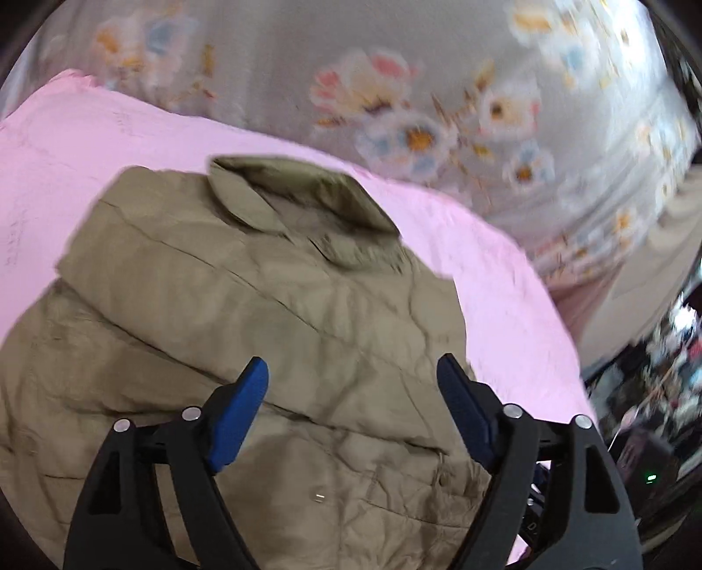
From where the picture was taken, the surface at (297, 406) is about 7 in away.
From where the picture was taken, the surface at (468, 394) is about 3 in away.
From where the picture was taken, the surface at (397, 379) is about 10 in away.
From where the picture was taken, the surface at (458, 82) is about 15 in away.
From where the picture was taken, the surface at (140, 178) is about 10 in away.
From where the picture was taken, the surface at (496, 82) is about 15 in away.
